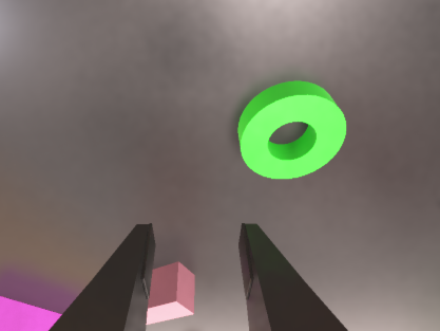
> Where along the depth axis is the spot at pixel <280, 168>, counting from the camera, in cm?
21.5 centimeters.
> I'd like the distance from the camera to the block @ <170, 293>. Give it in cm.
30.1 centimeters.
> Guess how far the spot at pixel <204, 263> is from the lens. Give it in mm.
332 millimeters.
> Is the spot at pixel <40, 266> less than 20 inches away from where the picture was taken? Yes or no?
Yes.
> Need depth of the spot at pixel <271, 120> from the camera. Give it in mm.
188 millimeters.
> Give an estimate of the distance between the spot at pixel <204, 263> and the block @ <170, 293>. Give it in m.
0.052 meters.
